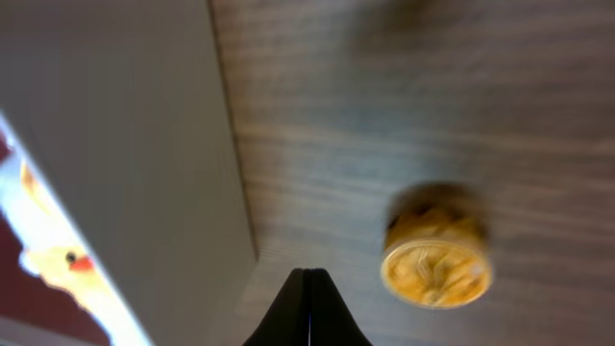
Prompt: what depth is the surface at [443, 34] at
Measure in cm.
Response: 11.4 centimeters

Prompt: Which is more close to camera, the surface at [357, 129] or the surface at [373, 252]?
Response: The surface at [357, 129]

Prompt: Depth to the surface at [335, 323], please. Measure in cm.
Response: 6.1 centimeters

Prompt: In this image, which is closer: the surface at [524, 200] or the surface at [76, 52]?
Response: The surface at [76, 52]

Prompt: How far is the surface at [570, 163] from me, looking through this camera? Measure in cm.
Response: 12.8 centimeters

